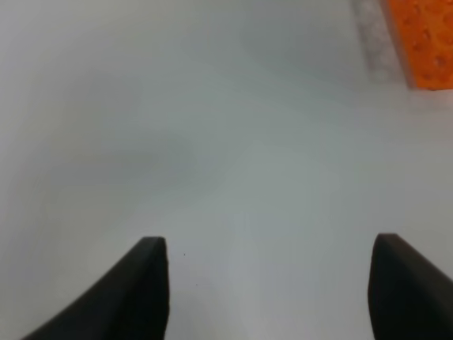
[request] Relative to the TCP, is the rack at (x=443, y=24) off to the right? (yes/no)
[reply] yes
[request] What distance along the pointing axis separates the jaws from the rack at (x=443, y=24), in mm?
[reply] about 343 mm
